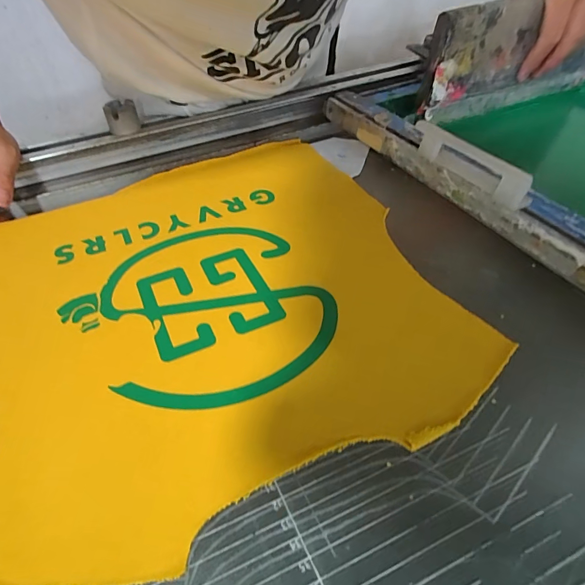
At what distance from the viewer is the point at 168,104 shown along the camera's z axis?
1.547 ft

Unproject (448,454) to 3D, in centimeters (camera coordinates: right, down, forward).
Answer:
(8.6, 9.4, 21.1)

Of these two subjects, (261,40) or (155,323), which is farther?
(261,40)

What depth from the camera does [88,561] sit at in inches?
6.16

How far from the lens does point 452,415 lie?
225 mm

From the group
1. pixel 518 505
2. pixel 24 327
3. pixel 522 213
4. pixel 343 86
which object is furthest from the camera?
pixel 343 86

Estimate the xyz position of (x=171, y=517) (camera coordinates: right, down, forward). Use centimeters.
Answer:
(-6.5, 12.0, 17.4)

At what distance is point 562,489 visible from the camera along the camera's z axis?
0.203m

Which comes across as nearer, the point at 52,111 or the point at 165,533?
the point at 165,533

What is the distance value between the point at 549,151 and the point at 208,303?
24.28 inches

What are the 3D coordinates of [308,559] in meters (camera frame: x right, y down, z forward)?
(0.007, 0.131, 0.168)

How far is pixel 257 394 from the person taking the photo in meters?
0.229

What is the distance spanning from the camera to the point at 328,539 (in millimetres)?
175

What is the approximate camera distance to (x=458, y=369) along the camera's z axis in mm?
255

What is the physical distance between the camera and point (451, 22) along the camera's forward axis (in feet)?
1.332

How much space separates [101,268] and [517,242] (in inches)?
14.26

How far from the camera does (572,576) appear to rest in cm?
17.4

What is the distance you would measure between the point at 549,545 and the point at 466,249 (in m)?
0.232

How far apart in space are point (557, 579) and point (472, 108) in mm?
495

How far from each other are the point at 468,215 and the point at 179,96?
336 mm

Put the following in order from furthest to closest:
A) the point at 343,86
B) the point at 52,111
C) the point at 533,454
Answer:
the point at 52,111 → the point at 343,86 → the point at 533,454

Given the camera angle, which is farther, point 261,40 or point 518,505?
point 261,40

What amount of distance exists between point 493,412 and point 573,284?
5.62 inches
